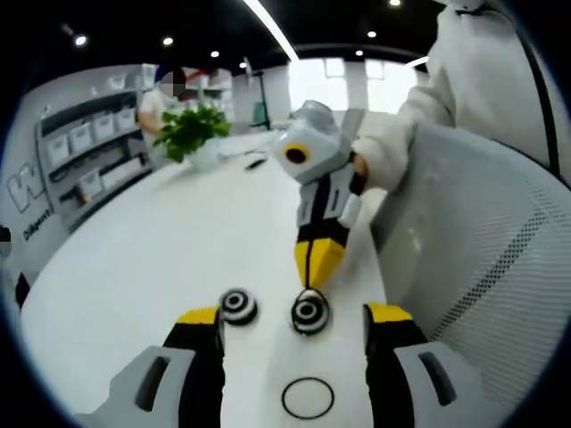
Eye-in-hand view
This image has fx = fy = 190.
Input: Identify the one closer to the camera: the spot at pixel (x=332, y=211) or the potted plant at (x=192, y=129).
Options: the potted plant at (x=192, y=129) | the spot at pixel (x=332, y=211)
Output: the spot at pixel (x=332, y=211)
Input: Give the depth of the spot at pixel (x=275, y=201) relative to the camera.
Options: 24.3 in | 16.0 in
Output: 16.0 in
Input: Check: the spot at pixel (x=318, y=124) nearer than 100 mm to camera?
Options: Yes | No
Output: No
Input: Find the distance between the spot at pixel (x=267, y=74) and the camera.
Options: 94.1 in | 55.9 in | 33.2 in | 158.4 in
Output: 158.4 in
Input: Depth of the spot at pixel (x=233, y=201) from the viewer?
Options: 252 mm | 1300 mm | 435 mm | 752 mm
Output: 435 mm
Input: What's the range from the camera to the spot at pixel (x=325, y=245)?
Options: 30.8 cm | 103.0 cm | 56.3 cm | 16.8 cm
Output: 16.8 cm
